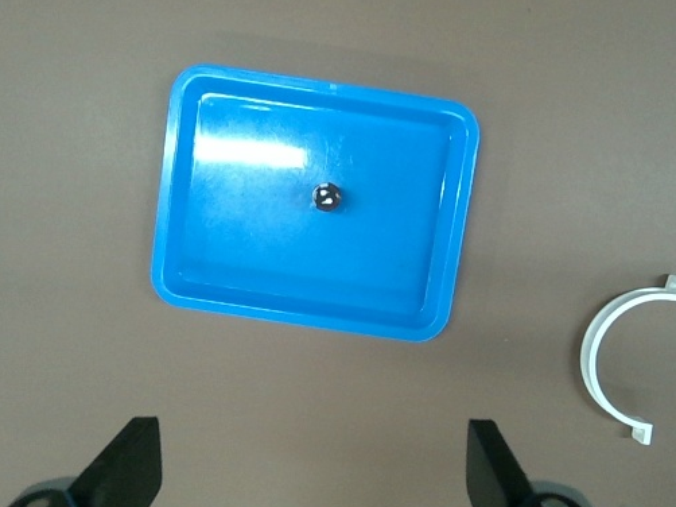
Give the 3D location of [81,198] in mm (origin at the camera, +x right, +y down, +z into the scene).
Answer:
(-292, -62, 596)

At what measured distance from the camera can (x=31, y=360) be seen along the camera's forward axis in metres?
0.617

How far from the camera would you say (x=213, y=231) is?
59.8cm

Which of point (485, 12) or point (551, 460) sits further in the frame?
point (551, 460)

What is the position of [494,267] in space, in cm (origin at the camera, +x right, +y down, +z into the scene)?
(18.1, 1.6, 59.9)

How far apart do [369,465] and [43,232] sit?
0.469 metres

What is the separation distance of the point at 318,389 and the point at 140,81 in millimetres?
404

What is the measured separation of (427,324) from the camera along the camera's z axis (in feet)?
1.905

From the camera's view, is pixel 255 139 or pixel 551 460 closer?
pixel 255 139

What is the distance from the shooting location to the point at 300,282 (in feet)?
1.978

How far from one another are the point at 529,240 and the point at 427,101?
0.647 feet

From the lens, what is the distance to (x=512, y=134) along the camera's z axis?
583 millimetres

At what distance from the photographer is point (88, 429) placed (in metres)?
0.626

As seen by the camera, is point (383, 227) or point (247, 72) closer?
point (247, 72)

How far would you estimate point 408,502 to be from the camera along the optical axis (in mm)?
631

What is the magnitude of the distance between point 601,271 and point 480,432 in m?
0.530

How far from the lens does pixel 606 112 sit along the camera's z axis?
0.578 meters

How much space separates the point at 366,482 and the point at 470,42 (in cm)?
52.4

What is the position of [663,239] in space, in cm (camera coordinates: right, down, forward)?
(37.6, -1.6, 59.3)

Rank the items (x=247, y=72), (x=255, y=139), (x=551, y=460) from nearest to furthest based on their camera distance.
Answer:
(x=247, y=72) → (x=255, y=139) → (x=551, y=460)

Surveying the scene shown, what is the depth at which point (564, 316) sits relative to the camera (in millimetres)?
604

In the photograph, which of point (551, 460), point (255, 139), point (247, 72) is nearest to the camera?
point (247, 72)

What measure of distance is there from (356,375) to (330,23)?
0.400 m
